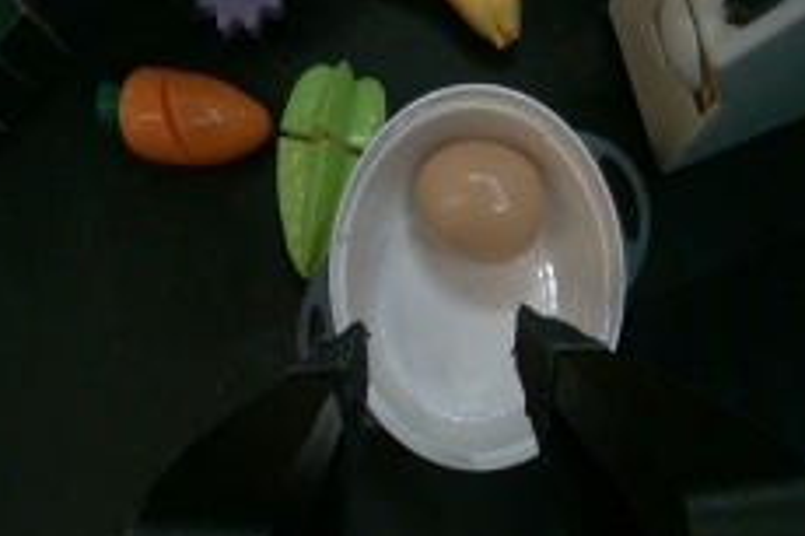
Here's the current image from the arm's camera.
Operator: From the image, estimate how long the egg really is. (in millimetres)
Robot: 56
